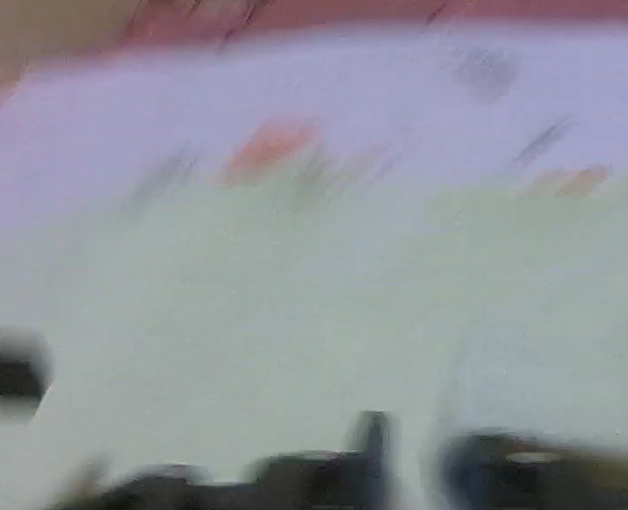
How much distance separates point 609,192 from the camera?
9.84 inches

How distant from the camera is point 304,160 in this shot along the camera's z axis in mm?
346

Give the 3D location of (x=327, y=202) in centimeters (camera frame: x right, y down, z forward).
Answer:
(0.6, -2.5, 30.6)

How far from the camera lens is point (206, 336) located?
0.847ft

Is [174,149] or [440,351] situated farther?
[174,149]

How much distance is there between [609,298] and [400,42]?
28.6 cm

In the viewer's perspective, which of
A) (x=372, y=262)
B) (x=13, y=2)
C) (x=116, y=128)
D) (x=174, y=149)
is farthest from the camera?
(x=13, y=2)

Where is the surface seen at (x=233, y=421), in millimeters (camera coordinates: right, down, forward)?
(-29, 57, 220)

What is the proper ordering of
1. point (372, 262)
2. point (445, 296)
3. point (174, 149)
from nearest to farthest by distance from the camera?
1. point (445, 296)
2. point (372, 262)
3. point (174, 149)

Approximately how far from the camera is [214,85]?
47.5cm

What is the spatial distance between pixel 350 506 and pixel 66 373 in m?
0.208

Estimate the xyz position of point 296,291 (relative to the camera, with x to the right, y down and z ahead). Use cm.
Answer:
(-0.7, 1.5, 26.2)

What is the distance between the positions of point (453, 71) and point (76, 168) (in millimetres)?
265

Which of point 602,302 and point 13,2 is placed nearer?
point 602,302

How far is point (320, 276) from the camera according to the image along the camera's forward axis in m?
0.266

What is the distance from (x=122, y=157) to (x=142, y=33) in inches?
56.20

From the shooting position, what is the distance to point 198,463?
0.211m

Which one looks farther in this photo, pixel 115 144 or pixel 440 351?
pixel 115 144

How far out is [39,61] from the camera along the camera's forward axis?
1.533m

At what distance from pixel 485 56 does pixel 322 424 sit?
275 mm

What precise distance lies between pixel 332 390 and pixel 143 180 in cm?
22.6

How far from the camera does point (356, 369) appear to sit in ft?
0.722

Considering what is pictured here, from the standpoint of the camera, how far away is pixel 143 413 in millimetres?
236
